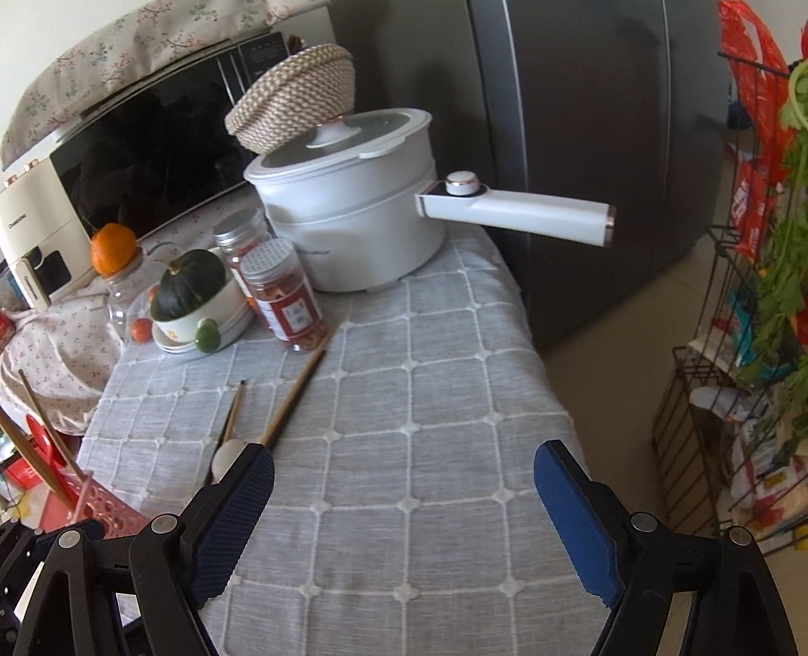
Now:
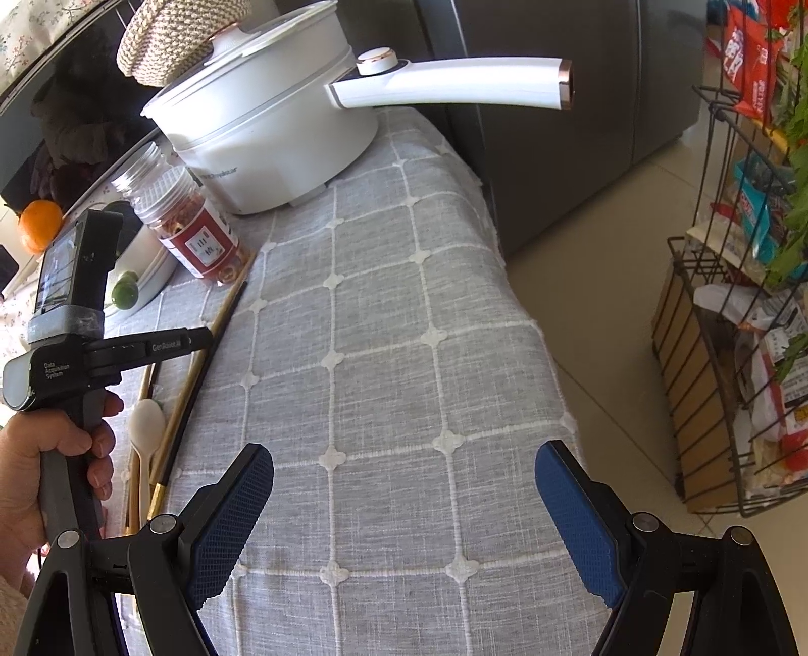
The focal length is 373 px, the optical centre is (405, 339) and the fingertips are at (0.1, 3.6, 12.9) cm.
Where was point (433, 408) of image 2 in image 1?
[493, 470]
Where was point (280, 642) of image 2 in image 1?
[347, 651]
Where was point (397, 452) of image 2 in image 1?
[464, 501]
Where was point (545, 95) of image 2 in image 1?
[592, 234]
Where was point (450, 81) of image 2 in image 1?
[521, 214]
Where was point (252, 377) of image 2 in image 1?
[335, 434]
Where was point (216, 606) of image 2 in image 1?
[282, 621]
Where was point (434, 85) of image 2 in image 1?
[507, 214]
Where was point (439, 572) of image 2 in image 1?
[494, 589]
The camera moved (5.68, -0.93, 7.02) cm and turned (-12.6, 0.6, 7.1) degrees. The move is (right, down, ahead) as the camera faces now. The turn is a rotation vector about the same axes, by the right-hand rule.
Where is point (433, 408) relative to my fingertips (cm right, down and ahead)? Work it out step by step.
Match in image 1: (493, 470)
Lens distortion: too large to triangulate
Depth by eye ≈ 21.5 cm
Right of the camera = (x - centre x) * depth / focal length = (433 - 405) * 21.5 / 373 = 1.6 cm
Down from the camera = (y - centre y) * depth / focal length = (408 - 339) * 21.5 / 373 = 4.0 cm
Offset = (right, down, depth) - fingertips = (1.6, 4.0, 21.5) - (0.1, 3.6, 12.9) = (1.5, 0.4, 8.6) cm
Between the fingers? no
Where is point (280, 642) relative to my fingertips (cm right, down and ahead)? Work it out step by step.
Match in image 1: (347, 651)
Lens distortion: noticeable, but triangulation still works here
With the camera's turn undone = (347, 651) rotated by (12.6, -0.6, -7.1) degrees = (380, 536)
Shift in y = 536 - 642 = -106 px
Pixels from centre = 536 - 339 = 197 px
Depth = (focal length * move down - pixels from centre * move ahead) / shift = (373 * (-0.93) - 197 * 7.02) / (-106) = (-346.89 - 1382.94) / (-106) = -1729.83 / (-106) = 16.3 cm
Right of the camera ≈ -7.7 cm
Down from the camera ≈ 18.7 cm
Offset = (right, down, depth) - fingertips = (-7.7, 18.7, 16.3) - (0.1, 3.6, 12.9) = (-7.8, 15.1, 3.4) cm
Between the fingers? no
